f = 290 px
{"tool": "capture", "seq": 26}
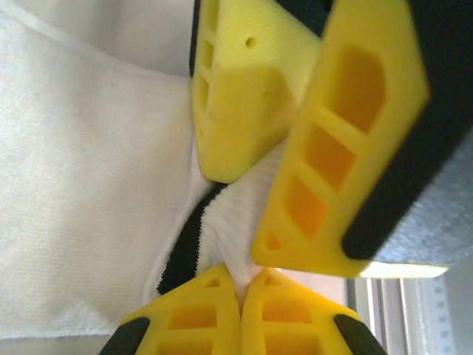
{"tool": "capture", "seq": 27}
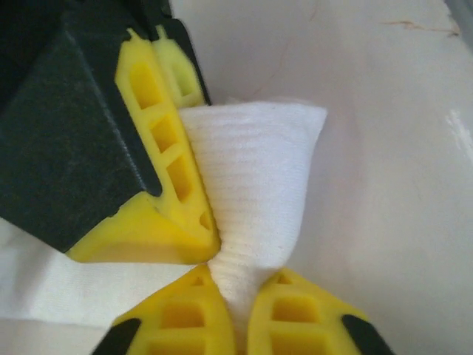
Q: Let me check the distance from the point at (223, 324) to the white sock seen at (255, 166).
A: 1.6 inches
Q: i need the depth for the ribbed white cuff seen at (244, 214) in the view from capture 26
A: 3.6 inches
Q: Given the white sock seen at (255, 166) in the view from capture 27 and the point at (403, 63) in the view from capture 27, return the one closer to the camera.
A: the white sock seen at (255, 166) in the view from capture 27
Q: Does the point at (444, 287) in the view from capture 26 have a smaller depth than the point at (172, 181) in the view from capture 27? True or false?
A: false
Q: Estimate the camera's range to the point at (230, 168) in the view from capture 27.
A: 3.2 inches
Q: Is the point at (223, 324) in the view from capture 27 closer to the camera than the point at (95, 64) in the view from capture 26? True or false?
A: true
